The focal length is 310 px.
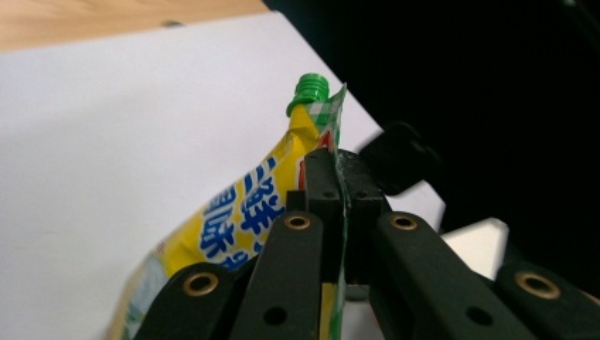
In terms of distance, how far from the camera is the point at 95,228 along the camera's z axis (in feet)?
0.818

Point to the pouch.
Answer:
(241, 218)

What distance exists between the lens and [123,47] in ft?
1.143

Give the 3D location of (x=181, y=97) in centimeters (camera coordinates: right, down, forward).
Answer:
(-14.1, -8.7, 36.4)

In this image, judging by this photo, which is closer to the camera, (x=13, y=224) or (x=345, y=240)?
(x=345, y=240)

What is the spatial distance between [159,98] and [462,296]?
0.361 meters

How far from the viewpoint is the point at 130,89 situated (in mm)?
328

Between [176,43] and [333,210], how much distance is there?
0.402m

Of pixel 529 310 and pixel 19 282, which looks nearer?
pixel 529 310

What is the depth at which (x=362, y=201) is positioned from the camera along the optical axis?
8.1cm

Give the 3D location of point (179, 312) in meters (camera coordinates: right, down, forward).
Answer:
(-0.021, 0.024, 0.052)

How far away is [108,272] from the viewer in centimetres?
24.1

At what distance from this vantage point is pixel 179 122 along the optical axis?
1.133 ft

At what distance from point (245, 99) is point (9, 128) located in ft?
0.814

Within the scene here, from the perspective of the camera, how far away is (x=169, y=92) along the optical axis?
0.356 m

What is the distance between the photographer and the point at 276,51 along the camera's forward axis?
1.721 feet

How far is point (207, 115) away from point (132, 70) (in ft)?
0.306
